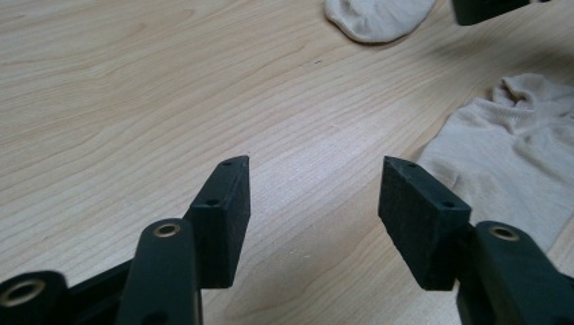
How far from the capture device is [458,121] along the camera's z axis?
0.629 ft

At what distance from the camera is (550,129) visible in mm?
184

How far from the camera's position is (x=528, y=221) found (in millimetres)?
150

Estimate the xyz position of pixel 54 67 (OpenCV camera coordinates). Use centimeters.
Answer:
(-16.2, -6.7, 20.3)

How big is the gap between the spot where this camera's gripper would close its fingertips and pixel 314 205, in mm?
47

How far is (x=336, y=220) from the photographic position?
0.15m

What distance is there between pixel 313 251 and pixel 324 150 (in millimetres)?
61

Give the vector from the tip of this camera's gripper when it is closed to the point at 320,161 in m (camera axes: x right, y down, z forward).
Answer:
(0.010, -0.008, 0.059)

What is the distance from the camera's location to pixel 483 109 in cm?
19.1

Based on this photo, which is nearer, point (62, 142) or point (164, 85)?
point (62, 142)

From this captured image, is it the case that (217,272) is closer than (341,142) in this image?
Yes

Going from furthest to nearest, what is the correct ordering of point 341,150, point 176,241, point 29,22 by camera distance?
1. point 29,22
2. point 341,150
3. point 176,241

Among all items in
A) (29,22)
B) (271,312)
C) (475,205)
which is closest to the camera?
(271,312)

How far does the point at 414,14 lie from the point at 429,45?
32 mm

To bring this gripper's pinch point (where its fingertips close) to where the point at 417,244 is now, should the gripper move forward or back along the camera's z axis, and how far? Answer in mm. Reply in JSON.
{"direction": "back", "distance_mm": 35}

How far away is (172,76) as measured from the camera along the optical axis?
0.21 m

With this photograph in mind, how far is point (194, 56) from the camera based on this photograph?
8.62 inches

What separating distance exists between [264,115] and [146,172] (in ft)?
0.26

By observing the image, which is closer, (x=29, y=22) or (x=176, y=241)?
(x=176, y=241)

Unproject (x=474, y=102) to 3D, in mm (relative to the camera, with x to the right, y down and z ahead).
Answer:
(125, -40, 195)

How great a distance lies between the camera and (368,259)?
0.469ft

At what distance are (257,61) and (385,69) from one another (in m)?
0.10

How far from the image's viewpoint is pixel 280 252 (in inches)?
5.59

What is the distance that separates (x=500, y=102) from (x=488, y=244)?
0.18 m

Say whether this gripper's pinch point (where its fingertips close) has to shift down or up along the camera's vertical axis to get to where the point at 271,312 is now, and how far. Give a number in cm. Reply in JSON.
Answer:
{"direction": "down", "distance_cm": 5.8}

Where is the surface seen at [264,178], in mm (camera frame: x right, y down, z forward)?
(-13, 8, 164)

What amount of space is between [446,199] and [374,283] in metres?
0.08
